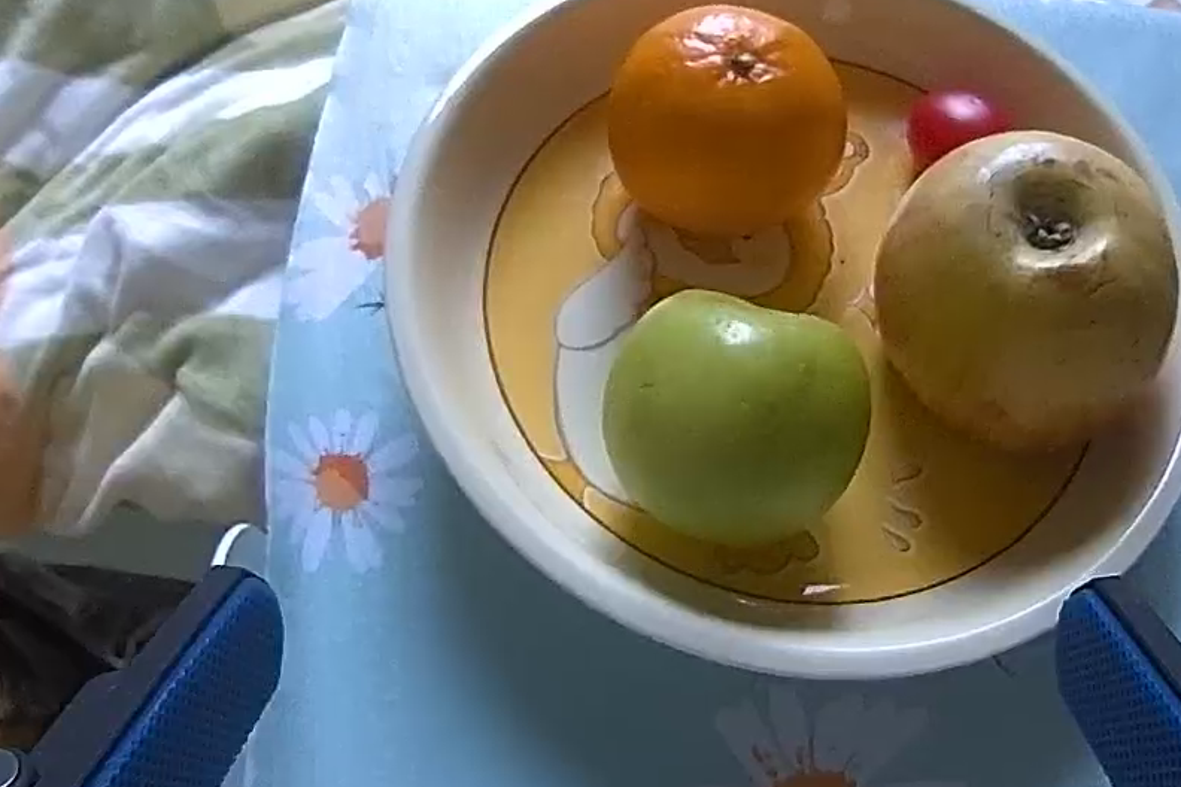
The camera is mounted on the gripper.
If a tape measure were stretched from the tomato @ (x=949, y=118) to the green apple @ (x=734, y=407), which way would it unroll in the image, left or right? left
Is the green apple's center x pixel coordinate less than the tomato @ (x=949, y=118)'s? yes
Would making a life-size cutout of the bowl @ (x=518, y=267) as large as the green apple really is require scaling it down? yes
